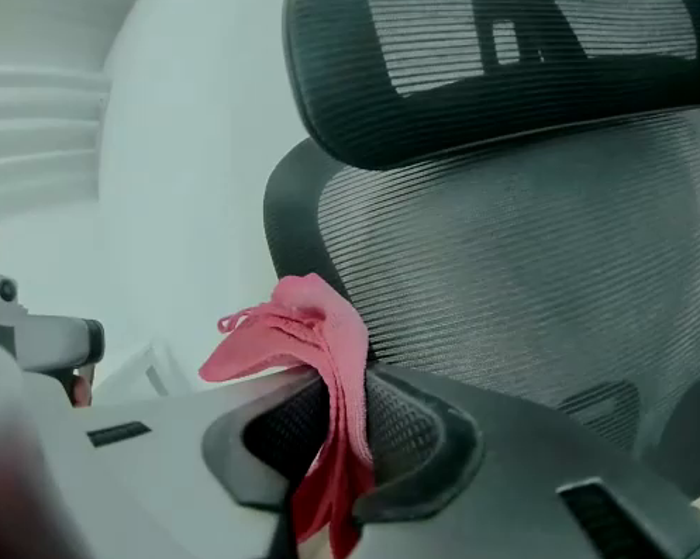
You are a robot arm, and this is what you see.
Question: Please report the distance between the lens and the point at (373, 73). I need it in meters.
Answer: Looks like 0.072m.

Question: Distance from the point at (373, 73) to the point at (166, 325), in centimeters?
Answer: My estimate is 49.9cm.

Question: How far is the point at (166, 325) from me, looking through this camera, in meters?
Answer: That's 0.345m.

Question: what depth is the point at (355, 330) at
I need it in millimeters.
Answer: About 100mm.

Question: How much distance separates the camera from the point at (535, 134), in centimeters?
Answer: I'd say 9.3cm.

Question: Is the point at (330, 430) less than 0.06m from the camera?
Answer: no

